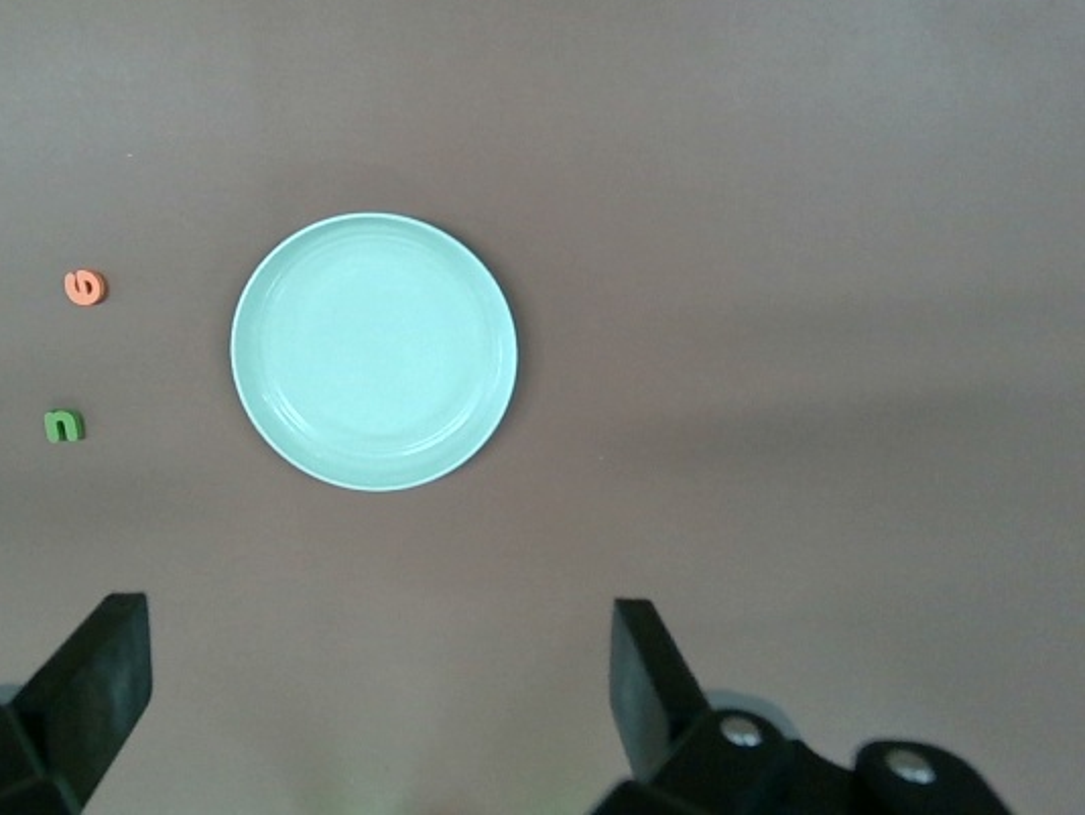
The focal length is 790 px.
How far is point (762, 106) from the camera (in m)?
0.520
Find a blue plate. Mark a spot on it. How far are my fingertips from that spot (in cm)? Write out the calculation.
Where the fingertips would meet: at (388, 616), depth ≈ 16.4 cm
Blue plate: at (374, 336), depth ≈ 55.9 cm
Ahead = object depth - fingertip depth = 55.9 - 16.4 = 39.5 cm
Right of the fingertips ≈ -3.5 cm
Down from the fingertips ≈ -5.6 cm
Total distance = √(ahead² + right² + down²) = √(39.5² + (-3.5)² + (-5.6)²) = 40.0 cm
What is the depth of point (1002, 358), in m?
0.546
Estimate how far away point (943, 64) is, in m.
0.509
